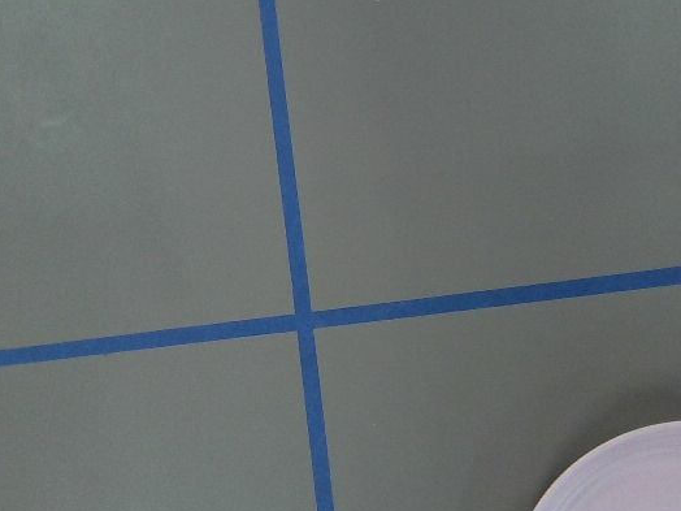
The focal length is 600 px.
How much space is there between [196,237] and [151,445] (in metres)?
0.128

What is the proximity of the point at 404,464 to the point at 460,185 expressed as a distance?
6.54 inches

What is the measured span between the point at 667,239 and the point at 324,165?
8.01 inches

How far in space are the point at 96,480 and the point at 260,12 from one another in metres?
0.302

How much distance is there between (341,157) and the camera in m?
0.363

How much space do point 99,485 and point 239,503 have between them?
0.285 ft

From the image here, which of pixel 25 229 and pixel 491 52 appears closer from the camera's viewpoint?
pixel 491 52

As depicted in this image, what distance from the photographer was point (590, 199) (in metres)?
0.343

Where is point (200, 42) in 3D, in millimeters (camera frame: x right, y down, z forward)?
(-87, -132, 378)

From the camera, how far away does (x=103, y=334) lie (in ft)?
1.234

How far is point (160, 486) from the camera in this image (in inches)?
14.44

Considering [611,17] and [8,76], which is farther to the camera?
[8,76]

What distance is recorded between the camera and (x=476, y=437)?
0.345m

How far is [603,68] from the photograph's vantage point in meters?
0.345

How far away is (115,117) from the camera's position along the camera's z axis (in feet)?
1.254

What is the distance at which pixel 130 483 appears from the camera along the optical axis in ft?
1.211

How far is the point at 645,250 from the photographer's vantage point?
13.29 inches

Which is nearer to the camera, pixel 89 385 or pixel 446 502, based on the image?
pixel 446 502

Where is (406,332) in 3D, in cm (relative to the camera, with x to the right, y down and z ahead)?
(3.9, 4.5, 35.3)

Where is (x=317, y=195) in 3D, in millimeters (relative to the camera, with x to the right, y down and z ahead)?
(-14, -36, 363)

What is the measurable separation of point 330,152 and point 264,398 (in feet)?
0.499
